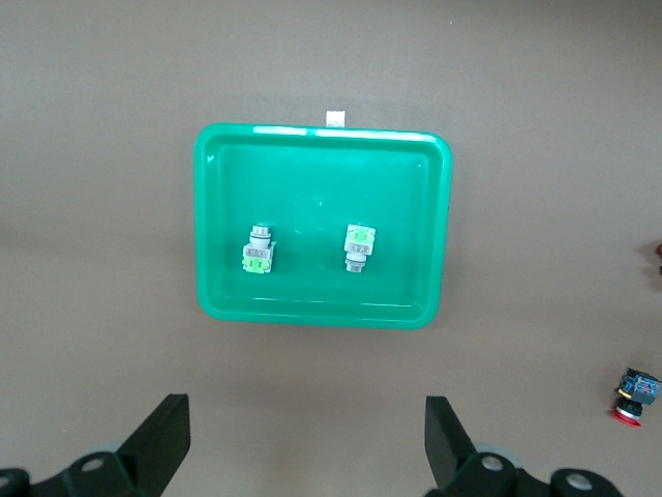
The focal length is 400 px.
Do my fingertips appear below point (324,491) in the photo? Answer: No.
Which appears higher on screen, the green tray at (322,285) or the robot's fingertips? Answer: The green tray at (322,285).
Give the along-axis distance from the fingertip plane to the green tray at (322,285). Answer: About 41.4cm.
